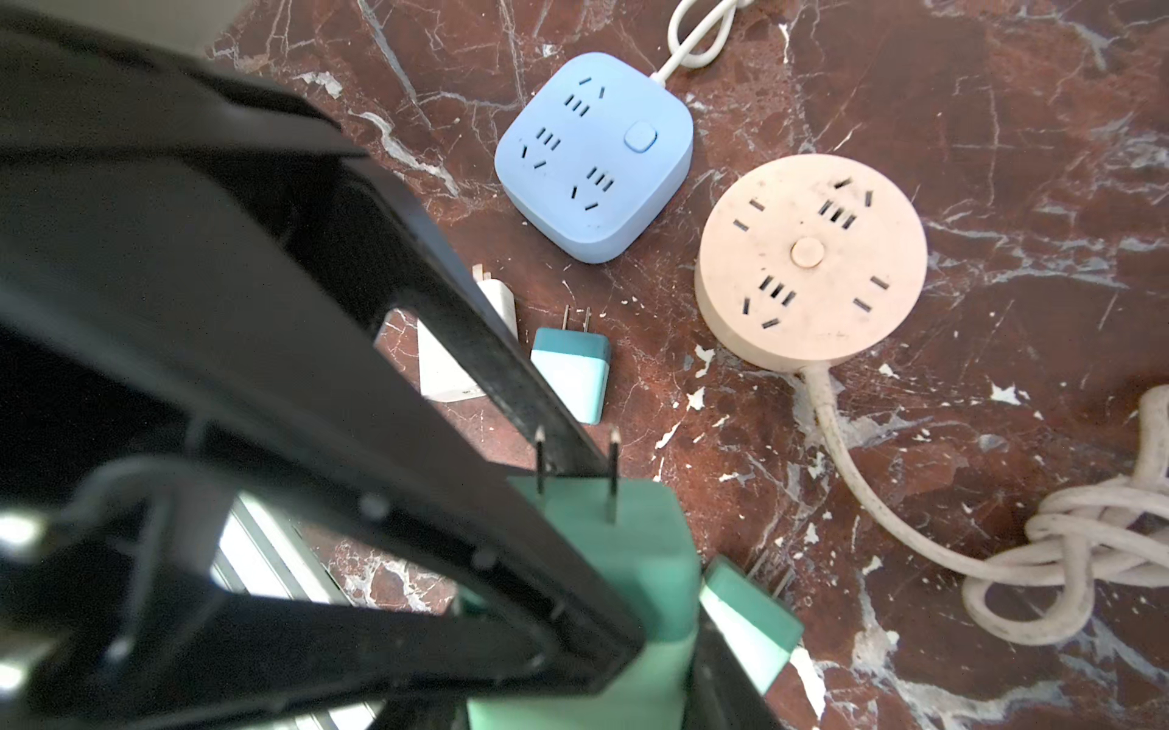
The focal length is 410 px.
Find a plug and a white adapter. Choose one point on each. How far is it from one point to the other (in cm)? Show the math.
Plug: pixel (594, 150), depth ≈ 23.5 cm
White adapter: pixel (810, 272), depth ≈ 19.9 cm
Difference across the image ≈ 12.6 cm
Depth difference = 23.5 - 19.9 = 3.6 cm
Straight-line distance = √(difference across the image² + depth difference²) = √(12.6² + 3.6²) = 13.1 cm
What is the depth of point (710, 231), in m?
0.214
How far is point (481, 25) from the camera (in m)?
0.310
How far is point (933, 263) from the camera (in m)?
0.215
